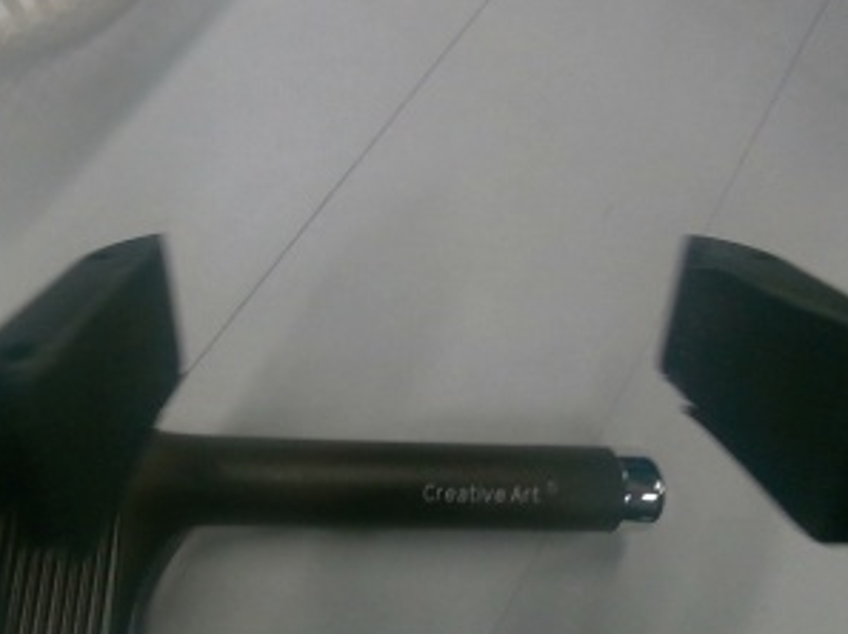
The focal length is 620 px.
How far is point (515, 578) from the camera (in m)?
0.145
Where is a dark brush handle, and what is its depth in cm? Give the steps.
Position in the image: (215, 478)
Edge pixels: (397, 527), (399, 444)
Size in the image = √((399 − 397)² + (527 − 444)²) = 83 px
True size ≈ 1.7 cm
Distance from the camera = focal length × true size / size in the image = 620 × 1.7 / 83 = 12.7 cm
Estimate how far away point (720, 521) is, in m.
0.156
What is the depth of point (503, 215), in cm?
17.0
